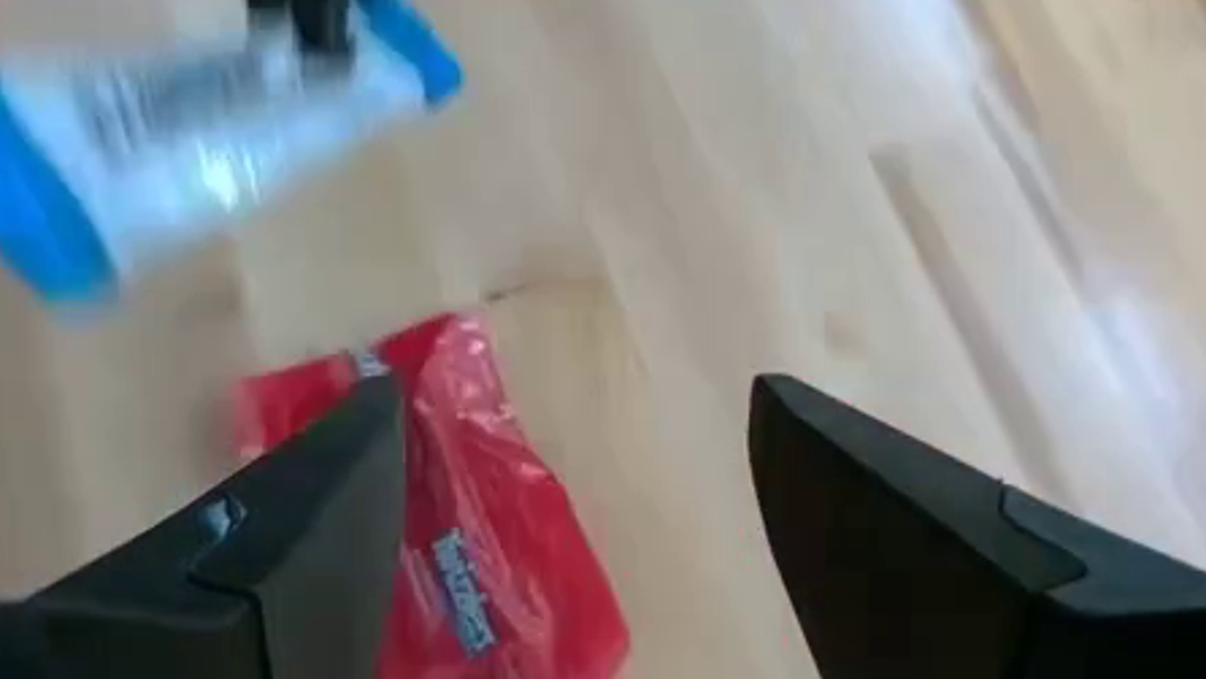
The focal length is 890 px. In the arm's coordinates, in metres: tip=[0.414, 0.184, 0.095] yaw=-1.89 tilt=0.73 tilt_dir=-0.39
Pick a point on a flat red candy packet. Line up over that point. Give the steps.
Flat red candy packet: at (466, 536)
Going straight down, the gripper lands at: (537, 512)
Offset right in the image: about -0.016 m
Offset up in the image: about -0.006 m
Image right, in the arm's axes = (cos(yaw), sin(yaw)) = (cos(-1.89), sin(-1.89)) = (-0.314, -0.949)
Image up, in the arm's axes = (-sin(yaw), cos(yaw)) = (0.949, -0.314)
Move = offset right * image right + offset up * image up = -0.016 * (-0.314, -0.949) + (-0.006) * (0.949, -0.314) = (-0.001, 0.017) m
New position = tip + move = (0.414, 0.184) + (-0.001, 0.017) = (0.413, 0.201) m
Distance to move = sqrt((-0.001)^2 + 0.017^2) = 0.017 m
Lined up before moving (within 0.02 m)? 0.017 < 0.02, so yes
